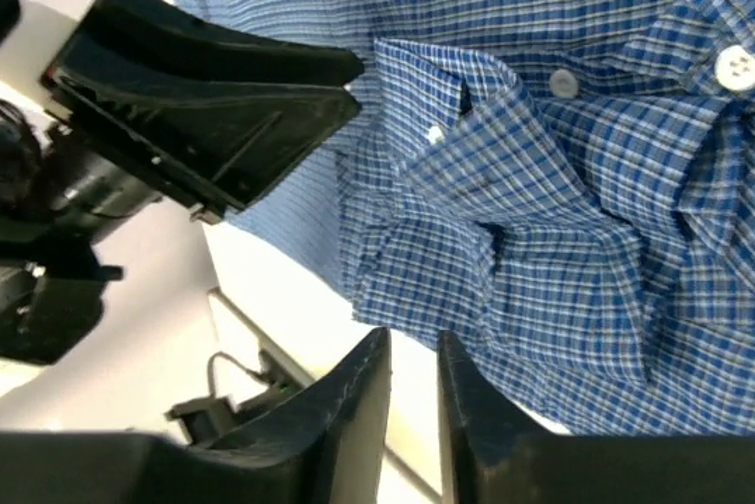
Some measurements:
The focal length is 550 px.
camera-to-white button at 740,72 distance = 15.7 cm
the white button at 740,72 tip-to-tip length = 1.4 cm
viewer distance to the fabric = 20.2 cm
